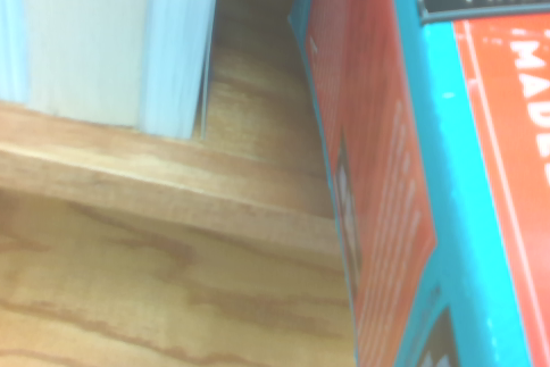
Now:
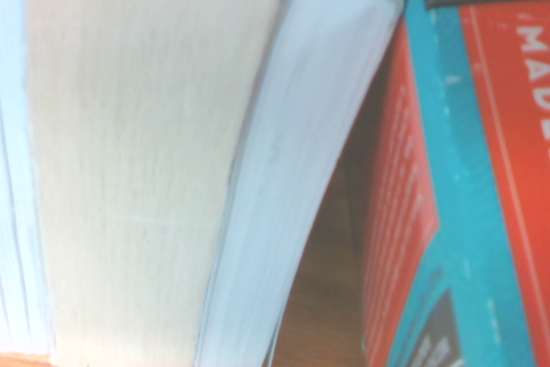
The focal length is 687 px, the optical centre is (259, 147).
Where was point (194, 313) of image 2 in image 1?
[135, 49]
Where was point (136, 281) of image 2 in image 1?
[89, 8]
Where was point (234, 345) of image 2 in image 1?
[169, 91]
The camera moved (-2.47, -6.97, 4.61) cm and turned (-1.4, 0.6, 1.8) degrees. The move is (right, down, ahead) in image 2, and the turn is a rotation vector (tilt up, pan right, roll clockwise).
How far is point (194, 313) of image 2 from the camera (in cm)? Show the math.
In image 1: (135, 49)
Lens distortion: small
Without the rotation = (135, 49) rotated by (1.4, -0.6, -1.8) degrees = (124, 36)
Parallax in y = 36 - 313 = -277 px
Pixels from centre = 36 - 147 = -111 px
Depth = (focal length * move down - pixels from centre * move ahead) / parallax = (687 * (-6.97) - (-111) * 4.61) / (-277) = (-4788.39 - (-511.71)) / (-277) = -4276.68 / (-277) = 15.4 cm
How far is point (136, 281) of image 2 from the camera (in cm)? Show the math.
In image 1: (89, 8)
Lens distortion: small
Without the rotation = (89, 8) rotated by (1.4, -0.6, -1.8) degrees = (76, -4)
Parallax in y = -4 - 281 = -285 px
Pixels from centre = -4 - 147 = -151 px
Depth = (focal length * move down - pixels from centre * move ahead) / parallax = (687 * (-6.97) - (-151) * 4.61) / (-285) = (-4788.39 - (-696.11)) / (-285) = -4092.28 / (-285) = 14.4 cm
